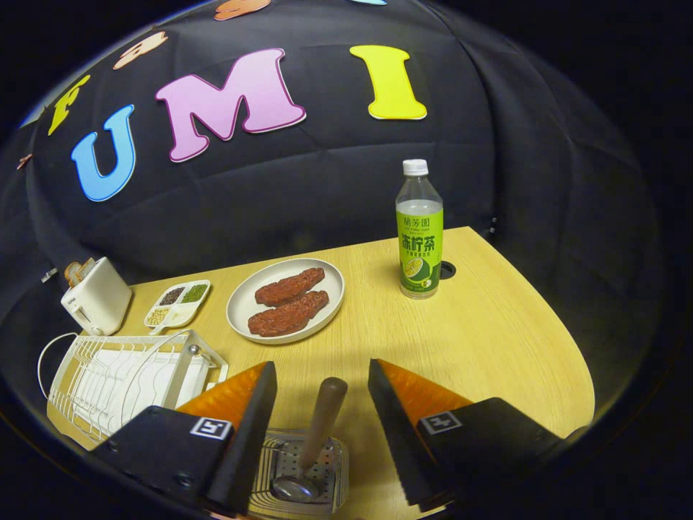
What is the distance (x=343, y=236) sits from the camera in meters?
0.612

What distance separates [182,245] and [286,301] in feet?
1.364

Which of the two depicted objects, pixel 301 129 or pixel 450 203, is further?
pixel 450 203

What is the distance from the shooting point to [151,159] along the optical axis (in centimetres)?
39.5

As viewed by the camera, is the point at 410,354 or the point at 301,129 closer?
the point at 410,354

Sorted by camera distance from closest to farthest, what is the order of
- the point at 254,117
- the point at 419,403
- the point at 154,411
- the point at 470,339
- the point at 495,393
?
1. the point at 154,411
2. the point at 419,403
3. the point at 495,393
4. the point at 470,339
5. the point at 254,117

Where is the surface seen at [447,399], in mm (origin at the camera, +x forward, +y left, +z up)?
(85, -51, -74)

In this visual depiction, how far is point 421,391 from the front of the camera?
97mm

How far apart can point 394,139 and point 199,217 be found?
539mm

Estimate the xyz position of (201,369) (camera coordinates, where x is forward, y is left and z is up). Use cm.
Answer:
(24.5, 19.4, -17.2)

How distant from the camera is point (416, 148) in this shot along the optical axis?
0.521 metres

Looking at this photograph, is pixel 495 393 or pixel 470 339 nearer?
pixel 495 393

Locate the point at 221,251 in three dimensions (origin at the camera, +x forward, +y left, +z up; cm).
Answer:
(57.2, 33.2, 2.9)

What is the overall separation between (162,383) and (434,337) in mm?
405

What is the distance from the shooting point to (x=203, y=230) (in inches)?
20.93

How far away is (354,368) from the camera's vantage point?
25.0 cm

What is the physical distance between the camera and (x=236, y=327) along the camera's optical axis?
1.014 ft

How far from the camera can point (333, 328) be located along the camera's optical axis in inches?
12.35

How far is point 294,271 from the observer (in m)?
0.430

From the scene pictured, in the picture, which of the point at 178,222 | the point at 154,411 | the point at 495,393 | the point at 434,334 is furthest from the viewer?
the point at 178,222

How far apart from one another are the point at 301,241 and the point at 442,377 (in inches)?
19.17

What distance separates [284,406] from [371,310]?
0.191m

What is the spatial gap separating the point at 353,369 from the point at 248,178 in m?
0.498
